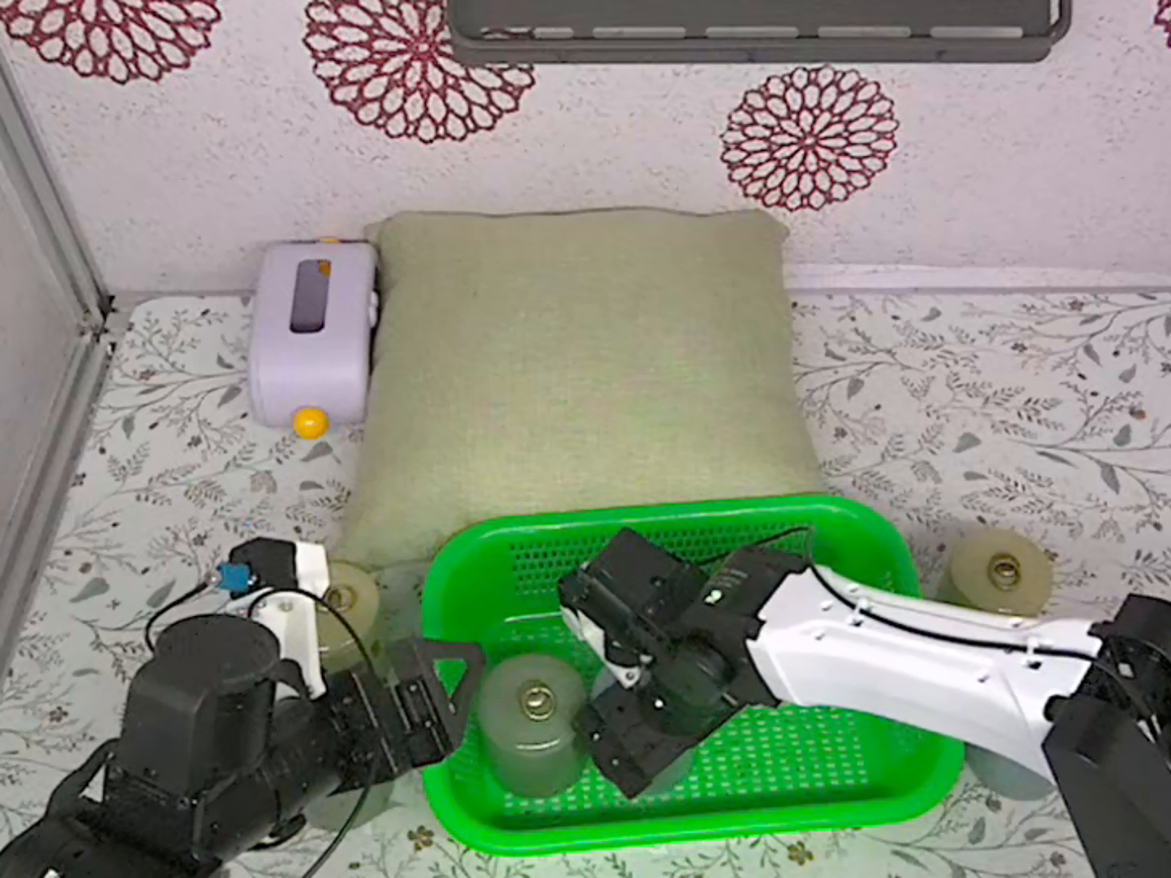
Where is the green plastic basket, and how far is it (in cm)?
(489, 578), 93.8 cm
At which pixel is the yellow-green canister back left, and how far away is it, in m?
(353, 600), 0.906 m
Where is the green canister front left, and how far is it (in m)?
(530, 708), 0.848 m
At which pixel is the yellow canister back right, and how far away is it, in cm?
(999, 570), 92.2 cm
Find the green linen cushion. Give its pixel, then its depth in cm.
(584, 356), 103.9 cm
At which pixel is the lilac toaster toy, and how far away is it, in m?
(316, 306), 1.098 m
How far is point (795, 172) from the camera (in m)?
1.187
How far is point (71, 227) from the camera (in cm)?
119.9
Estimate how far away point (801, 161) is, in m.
1.180
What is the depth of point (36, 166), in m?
1.125
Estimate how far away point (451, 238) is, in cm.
117.1
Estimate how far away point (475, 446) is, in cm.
96.4
